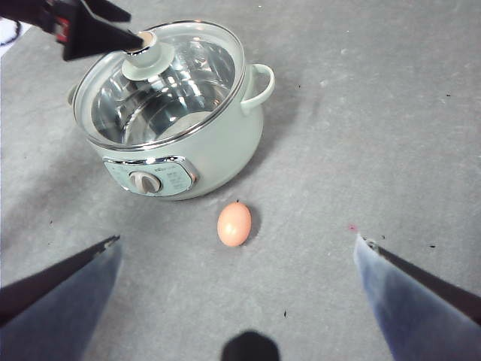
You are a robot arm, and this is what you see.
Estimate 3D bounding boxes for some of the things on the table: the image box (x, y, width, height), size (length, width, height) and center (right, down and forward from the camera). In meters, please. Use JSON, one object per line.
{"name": "orange egg", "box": [217, 202, 34, 45], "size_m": [0.052, 0.039, 0.037], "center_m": [-0.005, 0.060, 0.432]}

